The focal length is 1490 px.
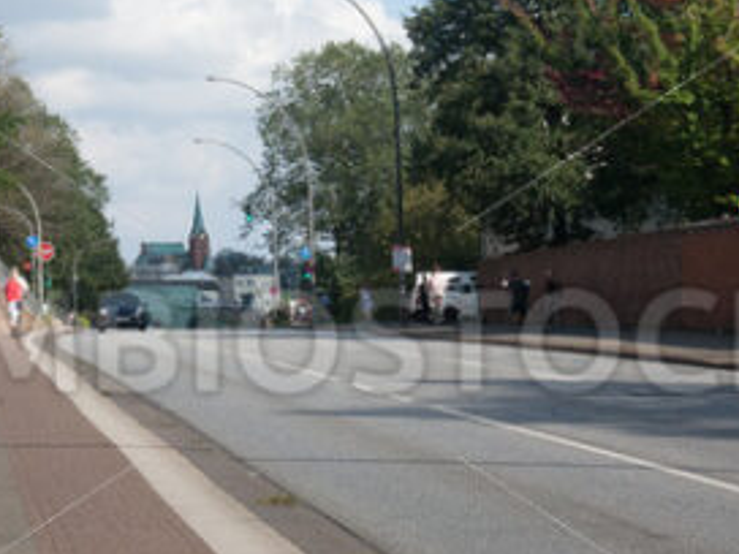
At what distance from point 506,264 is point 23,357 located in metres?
21.6

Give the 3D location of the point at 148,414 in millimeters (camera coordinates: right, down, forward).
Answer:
(-2800, 1735, 18661)

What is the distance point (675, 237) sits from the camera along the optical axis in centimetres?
3702

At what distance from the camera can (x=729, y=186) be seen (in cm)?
3533

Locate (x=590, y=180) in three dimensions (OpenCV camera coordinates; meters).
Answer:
(7.22, -3.13, 49.22)

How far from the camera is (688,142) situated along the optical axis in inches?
1371

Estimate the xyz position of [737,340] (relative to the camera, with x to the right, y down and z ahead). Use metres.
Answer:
(7.64, 1.34, 31.28)

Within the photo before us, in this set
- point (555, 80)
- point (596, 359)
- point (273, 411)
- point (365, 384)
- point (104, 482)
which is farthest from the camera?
point (555, 80)

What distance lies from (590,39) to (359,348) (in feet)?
52.9

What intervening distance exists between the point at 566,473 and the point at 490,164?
36586 millimetres

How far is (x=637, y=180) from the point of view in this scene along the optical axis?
160 ft

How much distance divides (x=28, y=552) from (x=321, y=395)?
41.1 feet

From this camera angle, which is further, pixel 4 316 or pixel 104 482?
pixel 4 316

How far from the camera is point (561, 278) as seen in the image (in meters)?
44.8

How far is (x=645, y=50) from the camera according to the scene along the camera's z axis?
1537 inches

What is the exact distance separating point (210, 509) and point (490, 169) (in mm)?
38566

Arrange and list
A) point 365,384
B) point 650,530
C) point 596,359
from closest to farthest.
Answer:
point 650,530 < point 365,384 < point 596,359

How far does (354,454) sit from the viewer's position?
14.1 meters

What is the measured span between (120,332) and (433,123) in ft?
42.8

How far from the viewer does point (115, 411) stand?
1897 cm

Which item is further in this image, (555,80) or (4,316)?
(4,316)

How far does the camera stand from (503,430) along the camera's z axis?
1594 cm

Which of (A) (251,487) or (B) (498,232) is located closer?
(A) (251,487)
